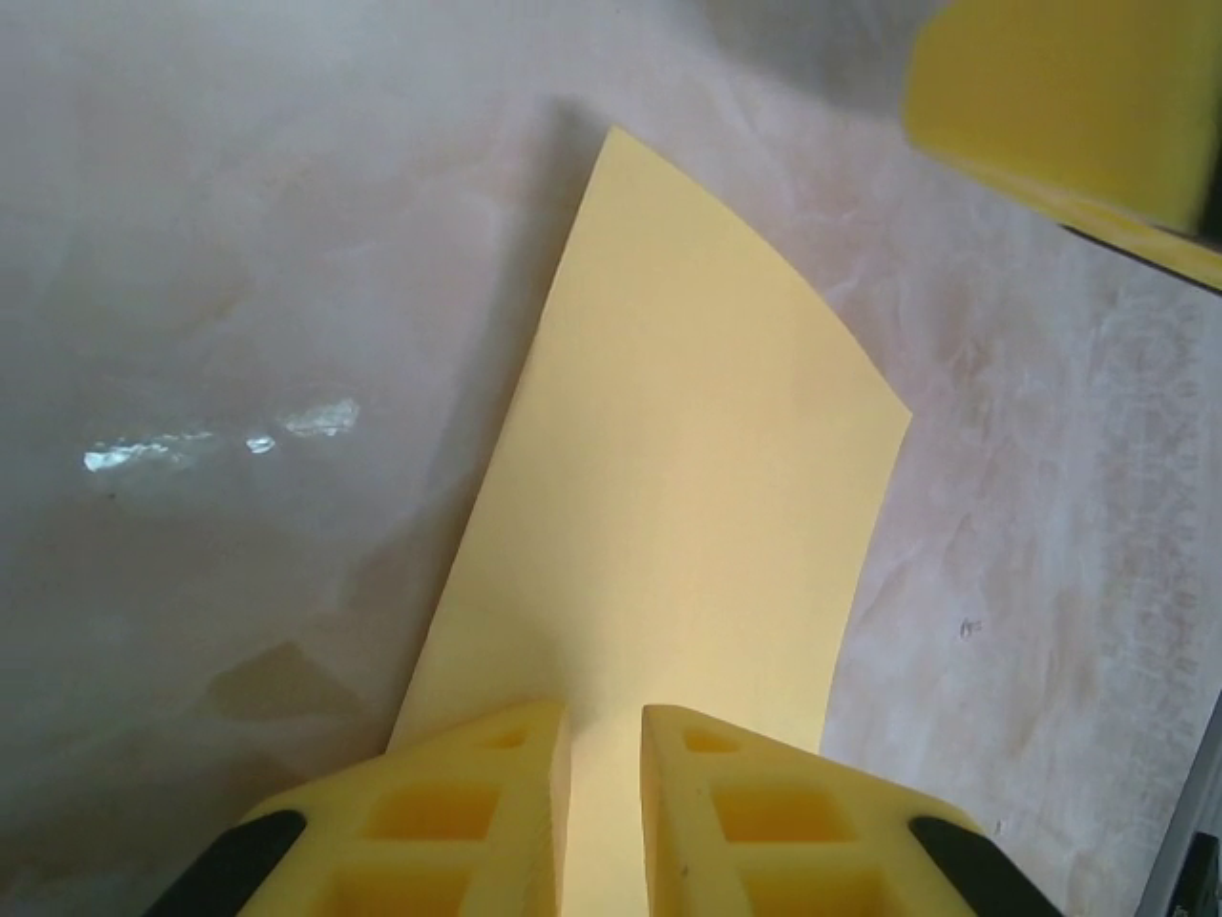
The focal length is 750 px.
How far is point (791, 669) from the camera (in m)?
0.138
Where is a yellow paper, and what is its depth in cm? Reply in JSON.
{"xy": [669, 535], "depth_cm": 11.3}
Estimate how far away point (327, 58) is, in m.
0.076
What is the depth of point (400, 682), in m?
0.085
